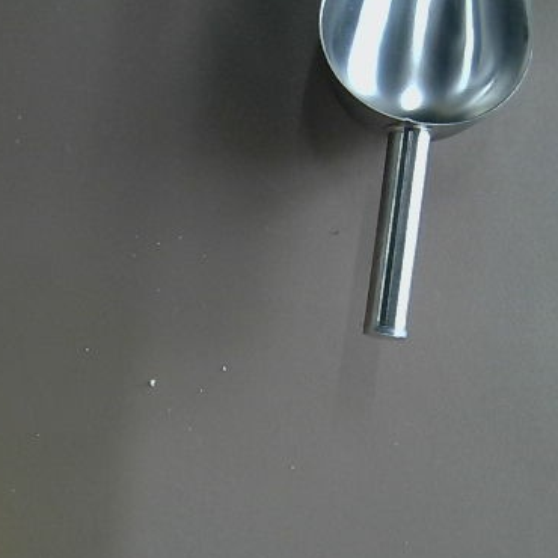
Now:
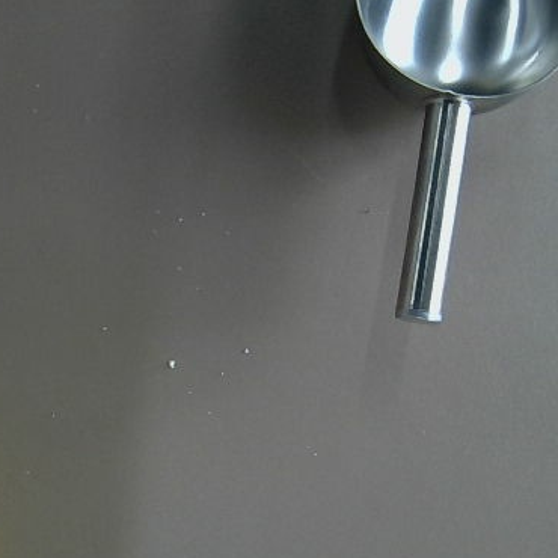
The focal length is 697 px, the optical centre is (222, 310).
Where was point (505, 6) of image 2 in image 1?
[462, 37]
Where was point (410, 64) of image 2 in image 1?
[373, 93]
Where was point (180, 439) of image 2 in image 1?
[161, 455]
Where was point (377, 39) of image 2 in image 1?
[341, 71]
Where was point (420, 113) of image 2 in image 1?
[383, 139]
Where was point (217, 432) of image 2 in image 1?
[197, 447]
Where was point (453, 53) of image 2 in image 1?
[413, 82]
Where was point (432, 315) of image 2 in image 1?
[397, 332]
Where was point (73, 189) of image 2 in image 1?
[54, 215]
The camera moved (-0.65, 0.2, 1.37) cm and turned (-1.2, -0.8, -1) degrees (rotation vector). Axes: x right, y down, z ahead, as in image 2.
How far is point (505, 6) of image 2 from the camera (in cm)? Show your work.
Same point in image 1: (462, 37)
Lens distortion: small
Corrected for the turn = (462, 37) rotated by (1.2, 0.8, 1) degrees = (480, 23)
Disparity in x = 480 - 505 = -25 px
Pixels from centre = 480 - 222 = 258 px
Depth = (focal length · move right - pixels from centre · move ahead) / disparity = (697 · (-0.65) - 258 · 1.37) / (-25) = (-453.05 - 353.46) / (-25) = -806.51 / (-25) = 32.3 cm
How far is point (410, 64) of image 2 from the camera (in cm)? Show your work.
Same point in image 1: (373, 93)
Lens distortion: small
Corrected for the turn = (373, 93) rotated by (1.2, 0.8, 1) degrees = (388, 79)
Disparity in x = 388 - 410 = -22 px
Pixels from centre = 388 - 222 = 166 px
Depth = (focal length · move right - pixels from centre · move ahead) / disparity = (697 · (-0.65) - 166 · 1.37) / (-22) = (-453.05 - 227.42) / (-22) = -680.47 / (-22) = 30.9 cm
